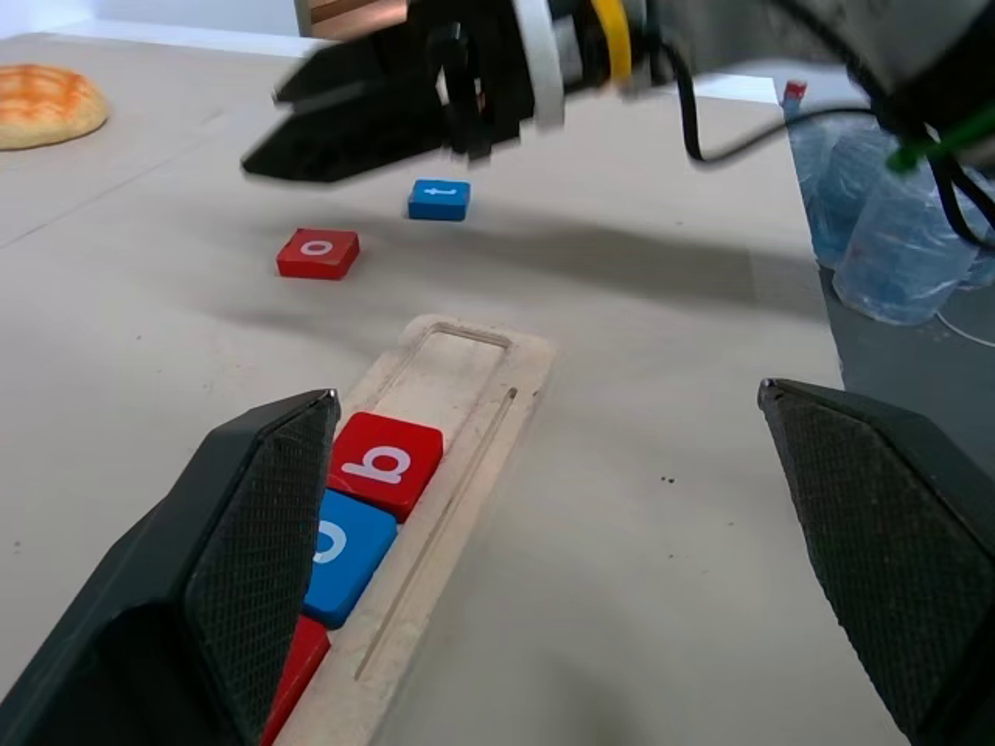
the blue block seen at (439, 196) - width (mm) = 33
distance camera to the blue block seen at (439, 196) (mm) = 329
